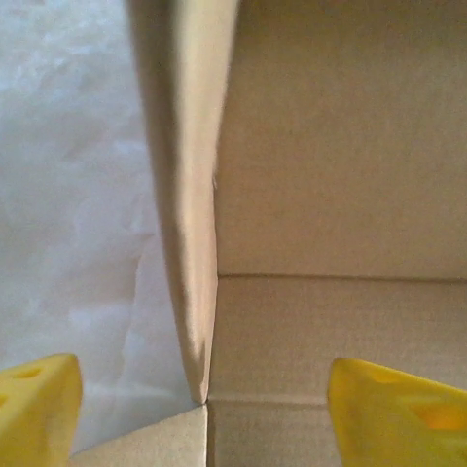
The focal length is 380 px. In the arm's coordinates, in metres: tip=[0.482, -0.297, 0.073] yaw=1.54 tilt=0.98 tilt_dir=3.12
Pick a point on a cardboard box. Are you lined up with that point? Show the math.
Cardboard box: at (362, 194)
Going straight down, the gripper lands at: (204, 398)
Offset right in the image: about 0.044 m
Offset up in the image: about 0.047 m
Image right, in the arm's axes = (cos(yaw), sin(yaw)) = (cos(1.54), sin(1.54)) = (0.031, 1.000)
Image up, in the arm's axes = (-sin(yaw), cos(yaw)) = (-1.000, 0.031)
Move = offset right * image right + offset up * image up = 0.044 * (0.031, 1.000) + 0.047 * (-1.000, 0.031) = (-0.046, 0.045) m
Goal = tip + move = (0.482, -0.297) + (-0.046, 0.045) = (0.436, -0.252) m
Distance to move = sqrt((-0.046)^2 + 0.045^2) = 0.064 m
Lined up (within 0.02 m)? 0.064 >= 0.02, so no
